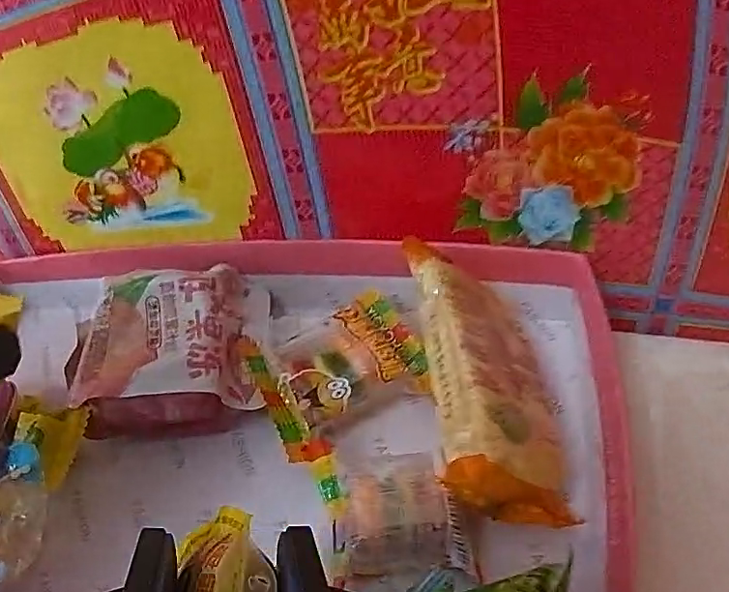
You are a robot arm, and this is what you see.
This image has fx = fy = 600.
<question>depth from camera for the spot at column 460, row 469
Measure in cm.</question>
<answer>15.1 centimetres</answer>
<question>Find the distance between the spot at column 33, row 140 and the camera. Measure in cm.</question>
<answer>21.1 centimetres</answer>
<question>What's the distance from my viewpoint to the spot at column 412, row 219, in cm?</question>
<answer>22.0 centimetres</answer>
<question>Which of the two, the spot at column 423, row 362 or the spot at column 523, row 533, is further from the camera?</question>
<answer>the spot at column 423, row 362</answer>
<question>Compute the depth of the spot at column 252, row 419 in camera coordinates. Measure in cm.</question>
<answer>20.7 centimetres</answer>
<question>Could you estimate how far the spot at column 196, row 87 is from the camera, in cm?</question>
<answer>19.2 centimetres</answer>
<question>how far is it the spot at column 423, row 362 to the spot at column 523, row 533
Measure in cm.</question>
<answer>6.5 centimetres</answer>
